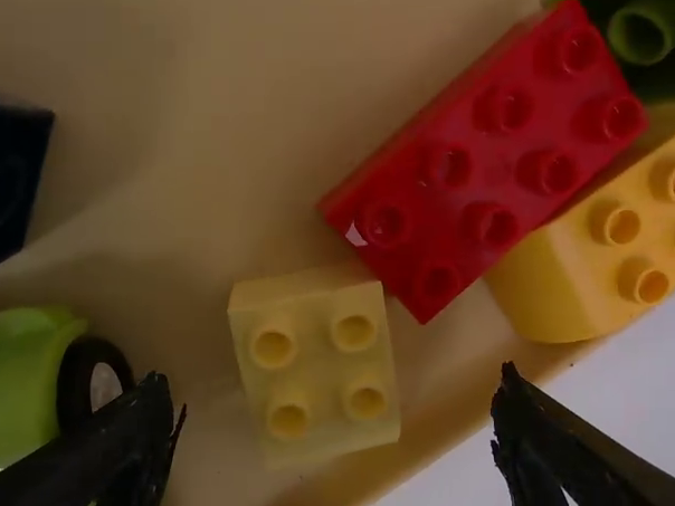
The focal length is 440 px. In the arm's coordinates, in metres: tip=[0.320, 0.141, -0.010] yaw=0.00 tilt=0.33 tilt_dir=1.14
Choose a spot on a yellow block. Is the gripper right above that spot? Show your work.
Yellow block: pixel (310, 330)
Spot straight below the gripper: (330, 400)
Gap right in the image ≈ -0.004 m
Gap up in the image ≈ 0.017 m
Image right, in the arm's axes = (cos(yaw), sin(yaw)) = (cos(0.00), sin(0.00)) = (1.000, 0.000)
Image up, in the arm's axes = (-sin(yaw), cos(yaw)) = (0.000, 1.000)
Move = gap right · image right + gap up · image up = -0.004 · (1.000, 0.000) + 0.017 · (0.000, 1.000) = (-0.004, 0.017) m
Goal = tip + move = (0.320, 0.141) + (-0.004, 0.017) = (0.316, 0.158) m
Length of the move = √((-0.004)² + 0.017²) = 0.017 m
Lined up (within 0.02 m)? 0.017 < 0.02, so yes
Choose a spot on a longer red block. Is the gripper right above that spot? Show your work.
Longer red block: pixel (540, 114)
Spot straight below the gripper: (330, 400)
Gap right in the image ≈ 0.042 m
Gap up in the image ≈ 0.061 m
Image right, in the arm's axes = (cos(yaw), sin(yaw)) = (cos(0.00), sin(0.00)) = (1.000, 0.000)
Image up, in the arm's axes = (-sin(yaw), cos(yaw)) = (0.000, 1.000)
Move = gap right · image right + gap up · image up = 0.042 · (1.000, 0.000) + 0.061 · (0.000, 1.000) = (0.042, 0.061) m
Goal = tip + move = (0.320, 0.141) + (0.042, 0.061) = (0.362, 0.202) m
Length of the move = √(0.042² + 0.061²) = 0.074 m
Lined up (within 0.02 m)? 0.074 ≥ 0.02, so no
